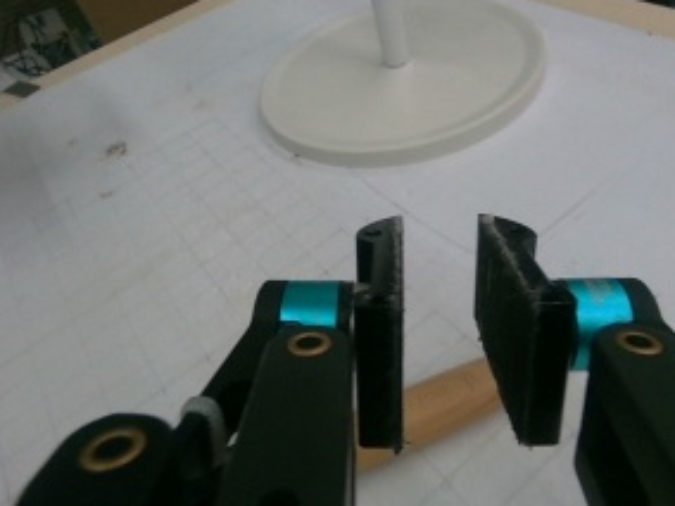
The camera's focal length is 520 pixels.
does the camera sit more than 10 centimeters from the spot at pixel column 626, row 241
Answer yes or no. Yes.
What is the distance between the camera and the spot at pixel column 229, row 214? Reply in plain English. The depth of the spot at pixel column 229, row 214 is 32.2 centimeters.
Work out how much farther the spot at pixel column 158, row 390 lies from the camera than the spot at pixel column 661, row 376 does. Reply in plain English. Subtracting the depth of the spot at pixel column 661, row 376 from that of the spot at pixel column 158, row 390 gives 19.4 centimeters.
closest to cam between the spot at pixel column 32, row 22 and the spot at pixel column 269, row 383? Reply in plain English. For the spot at pixel column 32, row 22 versus the spot at pixel column 269, row 383, closer to the camera is the spot at pixel column 269, row 383.
19 centimeters — is the spot at pixel column 231, row 293 closer than that to the camera? Answer yes or no. No.
Could you work out the distance between the spot at pixel column 231, row 293 and the spot at pixel column 269, row 383? Reply in plain English. The Euclidean distance from the spot at pixel column 231, row 293 to the spot at pixel column 269, row 383 measures 21.9 centimeters.
distance the spot at pixel column 661, row 376 and the spot at pixel column 158, row 390
Reply in plain English. The real-world distance between the spot at pixel column 661, row 376 and the spot at pixel column 158, row 390 is approximately 23.3 centimeters.
